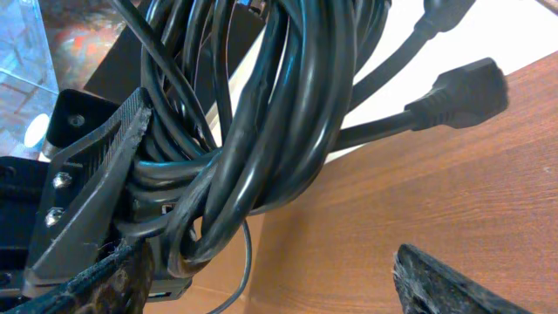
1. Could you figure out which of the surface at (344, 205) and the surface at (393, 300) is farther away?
The surface at (344, 205)
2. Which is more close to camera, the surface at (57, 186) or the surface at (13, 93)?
The surface at (57, 186)
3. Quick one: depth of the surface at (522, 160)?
16.9 inches
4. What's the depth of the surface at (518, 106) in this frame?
18.3 inches
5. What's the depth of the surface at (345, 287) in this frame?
25.1 inches
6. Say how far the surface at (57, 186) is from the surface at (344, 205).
27.5 inches
